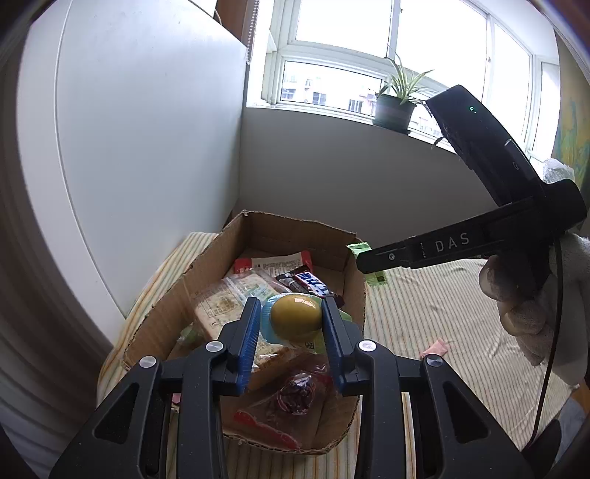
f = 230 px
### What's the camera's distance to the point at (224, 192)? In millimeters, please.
579mm

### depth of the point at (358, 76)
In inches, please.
42.8in

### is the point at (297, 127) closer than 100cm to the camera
Yep

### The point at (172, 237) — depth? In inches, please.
12.5in

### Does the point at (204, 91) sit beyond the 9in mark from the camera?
Yep

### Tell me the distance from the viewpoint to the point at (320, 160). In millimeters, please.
687mm

